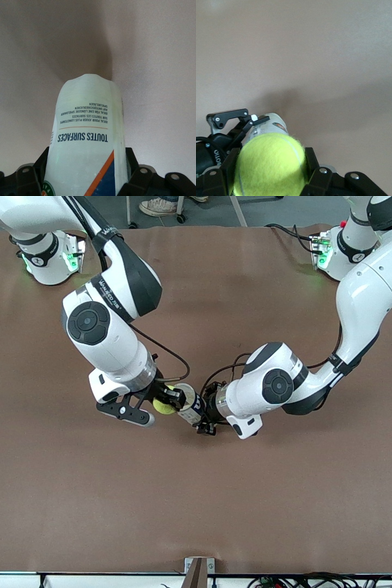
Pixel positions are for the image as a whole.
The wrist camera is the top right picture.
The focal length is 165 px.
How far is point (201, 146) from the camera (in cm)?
21.4
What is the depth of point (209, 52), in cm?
42.6
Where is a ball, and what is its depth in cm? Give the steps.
Position in the image: (270, 163)
Opposite edges: (236, 164), (305, 164)
Span in the image = 305 - 236 = 69 px
True span ≈ 5.4 cm
Distance = focal length * true span / span in the image = 165 * 5.4 / 69 = 12.9 cm
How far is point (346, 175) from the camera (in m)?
0.11
